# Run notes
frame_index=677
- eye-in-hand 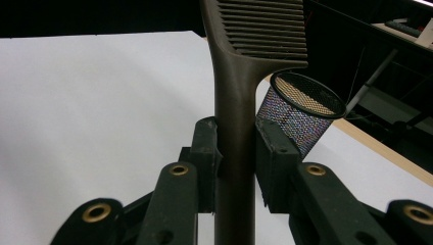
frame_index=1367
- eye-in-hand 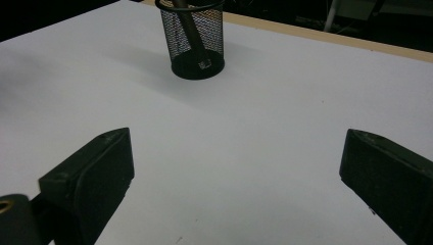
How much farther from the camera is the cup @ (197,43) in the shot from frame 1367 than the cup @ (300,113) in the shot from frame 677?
5.9 centimetres
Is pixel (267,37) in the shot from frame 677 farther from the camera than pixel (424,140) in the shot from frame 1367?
No
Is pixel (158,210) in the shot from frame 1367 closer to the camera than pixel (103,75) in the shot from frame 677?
Yes
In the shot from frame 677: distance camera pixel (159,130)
28.2 centimetres
